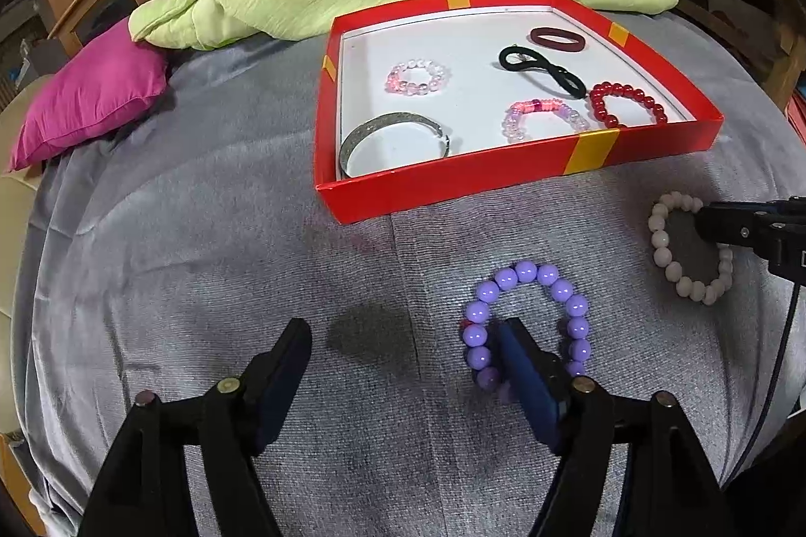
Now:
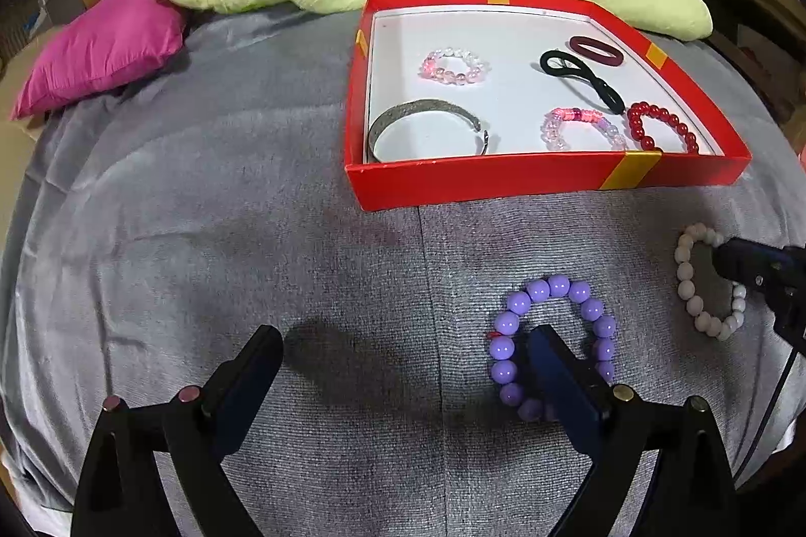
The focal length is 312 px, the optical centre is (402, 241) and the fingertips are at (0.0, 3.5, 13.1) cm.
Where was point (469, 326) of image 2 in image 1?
[442, 319]
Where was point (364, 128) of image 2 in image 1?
[335, 147]
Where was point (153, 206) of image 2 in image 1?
[156, 240]
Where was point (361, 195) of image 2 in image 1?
[336, 211]
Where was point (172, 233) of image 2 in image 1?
[175, 263]
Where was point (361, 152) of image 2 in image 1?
[333, 171]
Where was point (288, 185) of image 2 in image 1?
[274, 209]
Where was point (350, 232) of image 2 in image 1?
[330, 245]
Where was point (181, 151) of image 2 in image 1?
[176, 187]
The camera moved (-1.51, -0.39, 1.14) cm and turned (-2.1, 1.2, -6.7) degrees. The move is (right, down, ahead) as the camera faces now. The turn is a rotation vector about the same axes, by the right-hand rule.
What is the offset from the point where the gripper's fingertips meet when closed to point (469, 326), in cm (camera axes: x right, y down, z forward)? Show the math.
Same point in image 1: (442, 319)
Lens distortion: small
Corrected for the turn = (442, 319) rotated by (2.1, -1.2, 6.7) degrees = (426, 311)
Disparity in x = 426 - 469 = -43 px
Pixels from centre = 426 - 402 = 24 px
Depth = (focal length * move right - pixels from centre * move ahead) / disparity = (312 * (-1.51) - 24 * 1.14) / (-43) = (-471.12 - 27.36) / (-43) = -498.48 / (-43) = 11.6 cm
Right of the camera ~ 2.6 cm
Down from the camera ~ 3.3 cm
From the fingertips = (right, down, depth) - fingertips = (2.6, 3.3, 11.6) - (0.0, 3.5, 13.1) = (2.6, -0.2, -1.5) cm
Between the fingers? maybe
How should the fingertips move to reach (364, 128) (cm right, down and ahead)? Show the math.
Same point in image 1: (335, 147)
Lens distortion: small
Corrected for the turn = (335, 147) rotated by (2.1, -1.2, 6.7) degrees = (340, 126)
Disparity in x = 340 - 364 = -24 px
Pixels from centre = 340 - 402 = -62 px
Depth = (focal length * move right - pixels from centre * move ahead) / disparity = (312 * (-1.51) - (-62) * 1.14) / (-24) = (-471.12 - (-70.68)) / (-24) = -400.44 / (-24) = 16.7 cm
Right of the camera ~ -2.2 cm
Down from the camera ~ -6.4 cm
From the fingertips = (right, down, depth) - fingertips = (-2.2, -6.4, 16.7) - (0.0, 3.5, 13.1) = (-2.2, -9.9, 3.6) cm
Between the fingers? no
